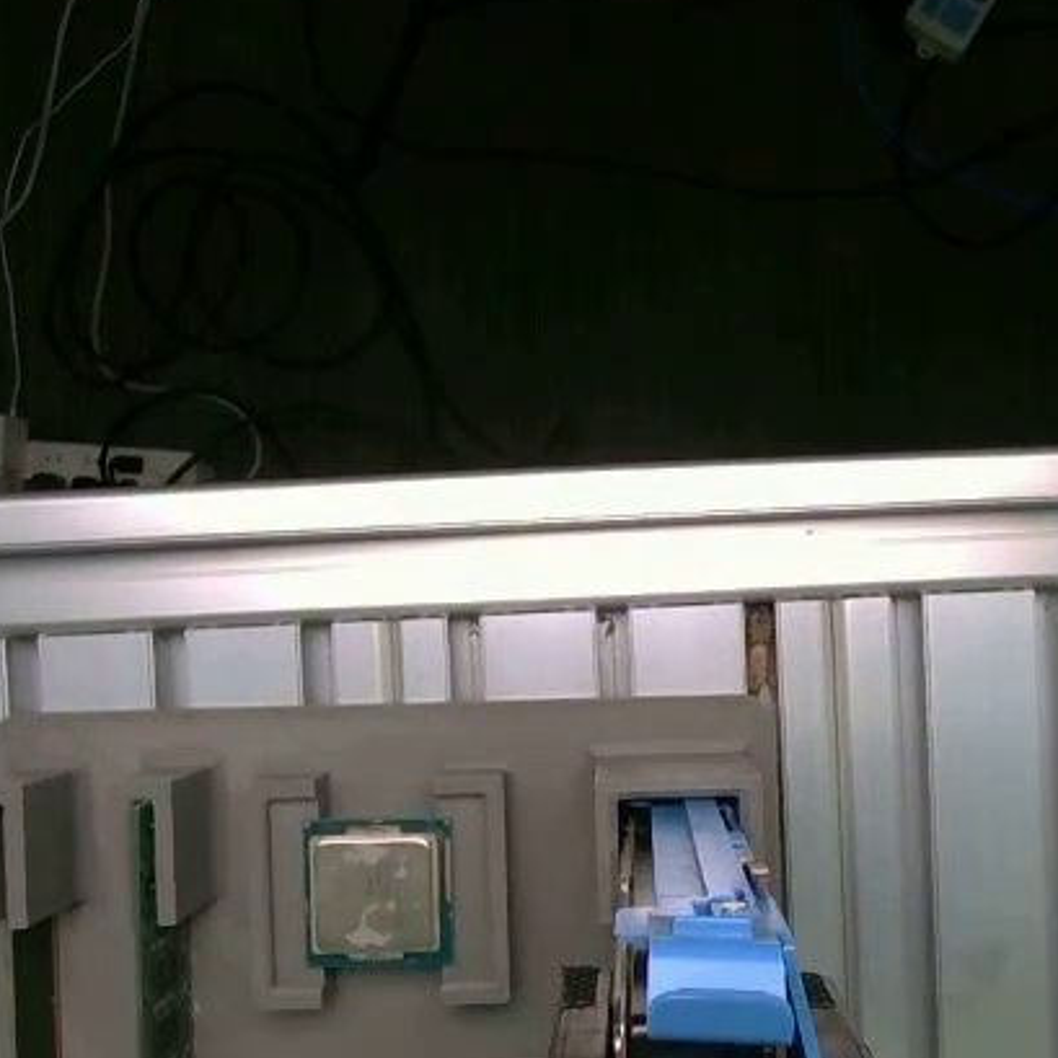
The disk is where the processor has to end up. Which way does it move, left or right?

right

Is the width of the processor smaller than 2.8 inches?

yes

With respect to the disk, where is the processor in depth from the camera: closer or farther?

farther

